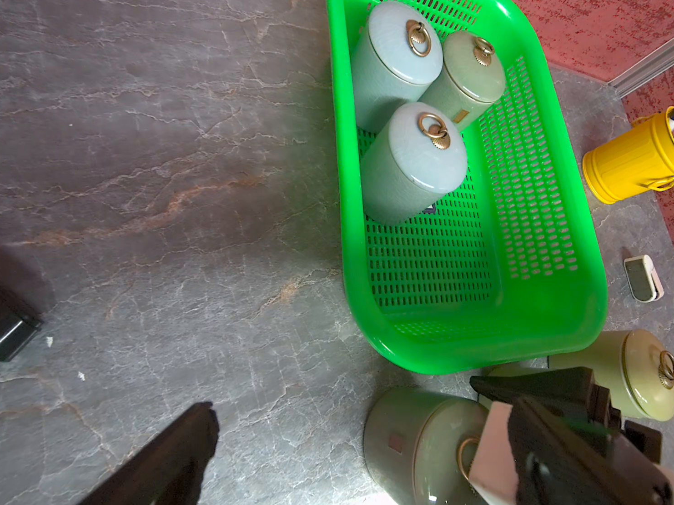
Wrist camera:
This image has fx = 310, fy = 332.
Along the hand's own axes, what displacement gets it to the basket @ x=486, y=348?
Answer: 8.9cm to the right, then 7.4cm down, then 10.0cm forward
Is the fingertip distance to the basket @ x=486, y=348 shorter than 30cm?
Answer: yes
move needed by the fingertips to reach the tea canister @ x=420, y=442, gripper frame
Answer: 3.8cm to the right, then 10.8cm down, then 5.8cm forward
